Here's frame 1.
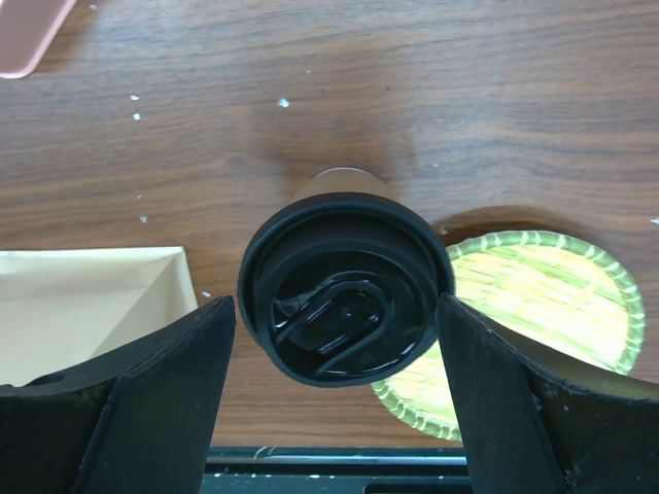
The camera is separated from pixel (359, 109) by 0.220 metres.
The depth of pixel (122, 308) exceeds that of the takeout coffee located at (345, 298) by 0.073 metres.
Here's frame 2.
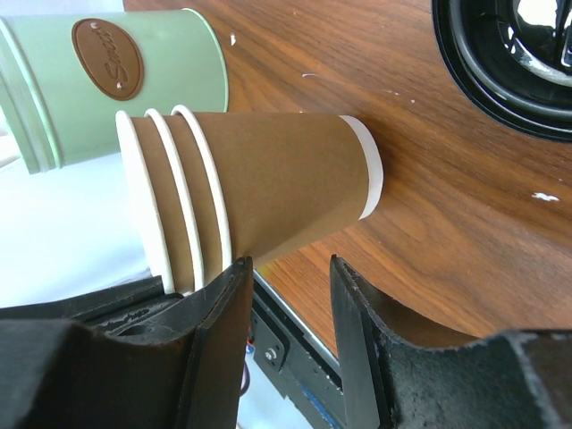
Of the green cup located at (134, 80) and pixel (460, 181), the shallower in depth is pixel (460, 181).
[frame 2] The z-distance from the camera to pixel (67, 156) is 0.244 metres.
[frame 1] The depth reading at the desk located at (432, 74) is 0.210 metres.
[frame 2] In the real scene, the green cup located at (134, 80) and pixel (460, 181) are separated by 0.222 metres, point to point.
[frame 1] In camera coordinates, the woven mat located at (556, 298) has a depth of 0.257 metres.
